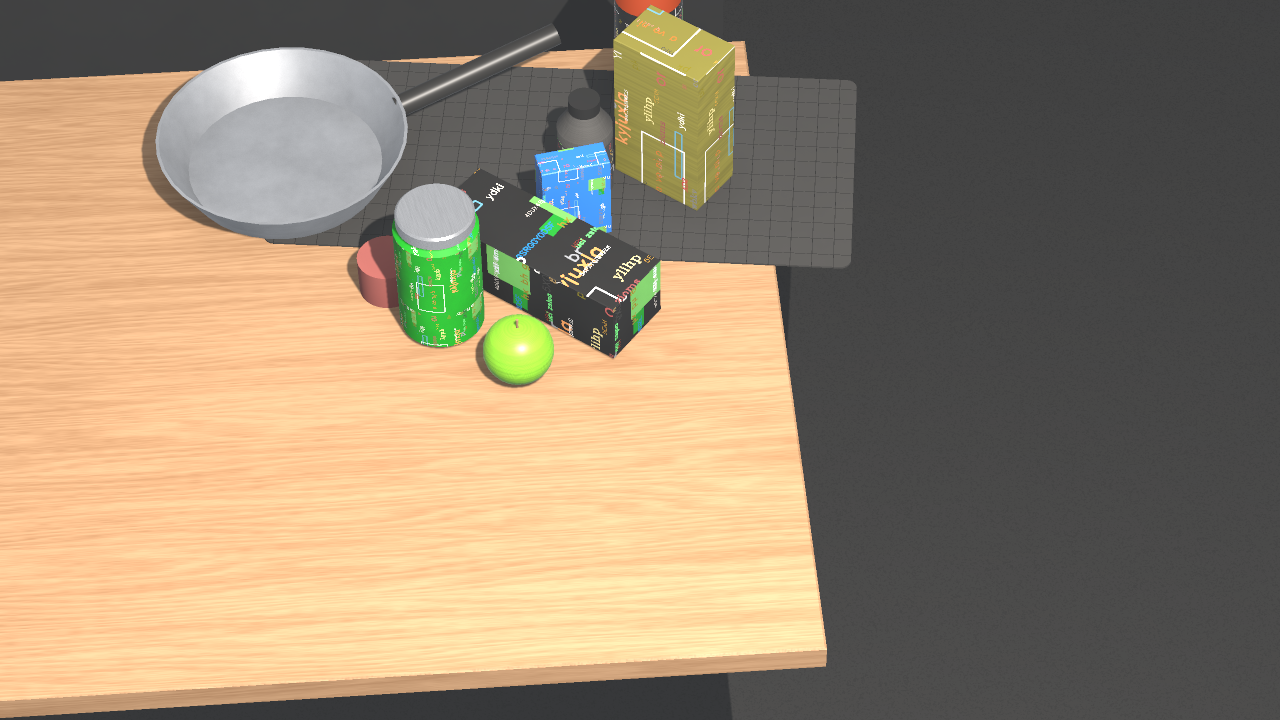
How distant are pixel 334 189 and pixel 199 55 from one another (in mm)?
607

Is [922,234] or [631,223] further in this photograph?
[922,234]

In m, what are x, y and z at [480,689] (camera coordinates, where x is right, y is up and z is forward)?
(-0.182, -0.375, 3.793)

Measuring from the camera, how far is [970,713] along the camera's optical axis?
12.356 ft

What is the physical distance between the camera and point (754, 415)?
299.7 cm

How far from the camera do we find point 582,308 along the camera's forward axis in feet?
9.901

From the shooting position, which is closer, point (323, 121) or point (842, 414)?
point (323, 121)

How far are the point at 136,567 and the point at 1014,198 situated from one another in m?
1.733

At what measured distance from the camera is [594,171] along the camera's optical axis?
10.103ft

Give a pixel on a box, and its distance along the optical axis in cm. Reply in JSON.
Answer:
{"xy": [562, 266], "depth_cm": 302.5}

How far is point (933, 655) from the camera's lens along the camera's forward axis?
12.533ft

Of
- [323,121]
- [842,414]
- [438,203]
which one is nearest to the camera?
[438,203]

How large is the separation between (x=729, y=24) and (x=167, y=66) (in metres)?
1.032

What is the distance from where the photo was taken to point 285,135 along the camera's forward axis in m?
3.229

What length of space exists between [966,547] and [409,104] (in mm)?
1051

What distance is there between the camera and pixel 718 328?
306.7 cm

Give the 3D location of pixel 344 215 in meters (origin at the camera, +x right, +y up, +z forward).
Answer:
(-0.278, 0.136, 3.130)

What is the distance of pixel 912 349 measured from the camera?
4.131 metres
